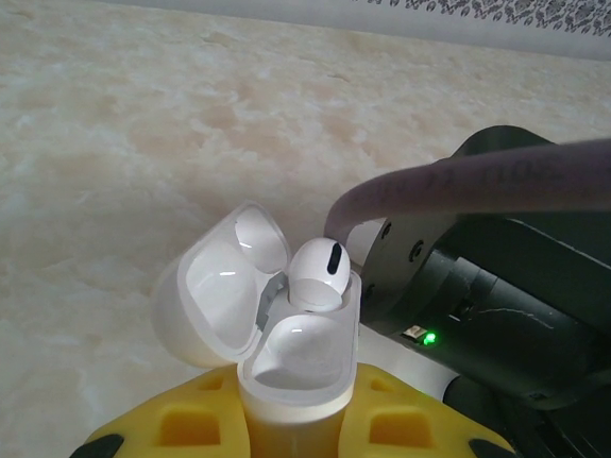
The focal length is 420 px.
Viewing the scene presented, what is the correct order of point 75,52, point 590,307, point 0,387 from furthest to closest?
point 75,52
point 0,387
point 590,307

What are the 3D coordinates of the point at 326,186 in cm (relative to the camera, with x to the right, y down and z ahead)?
(2.1, -4.2, 41.3)

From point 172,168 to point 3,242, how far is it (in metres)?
0.145

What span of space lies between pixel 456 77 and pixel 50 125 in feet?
1.685

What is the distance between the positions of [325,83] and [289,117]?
3.42 inches

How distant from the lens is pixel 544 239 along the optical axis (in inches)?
3.61

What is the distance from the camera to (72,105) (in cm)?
39.4

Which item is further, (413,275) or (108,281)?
(108,281)

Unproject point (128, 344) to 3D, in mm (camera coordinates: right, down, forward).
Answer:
(-122, 79, 280)

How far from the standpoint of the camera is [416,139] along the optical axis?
0.491 metres

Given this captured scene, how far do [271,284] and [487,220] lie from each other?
0.050 meters

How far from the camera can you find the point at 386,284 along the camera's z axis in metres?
0.124

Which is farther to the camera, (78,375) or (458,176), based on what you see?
(78,375)

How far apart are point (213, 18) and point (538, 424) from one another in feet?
1.820

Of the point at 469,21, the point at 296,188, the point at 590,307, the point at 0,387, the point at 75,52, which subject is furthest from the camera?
the point at 469,21

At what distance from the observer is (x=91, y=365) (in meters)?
0.266

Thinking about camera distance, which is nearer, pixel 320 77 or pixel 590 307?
pixel 590 307

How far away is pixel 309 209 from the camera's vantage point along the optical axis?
39.0 cm

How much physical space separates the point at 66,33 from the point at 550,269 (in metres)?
0.530

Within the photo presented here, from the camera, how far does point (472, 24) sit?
2.141 ft

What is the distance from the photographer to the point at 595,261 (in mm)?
92

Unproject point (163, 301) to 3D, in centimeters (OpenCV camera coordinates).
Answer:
(-2.3, 1.2, 6.7)

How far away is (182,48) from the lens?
48.6cm
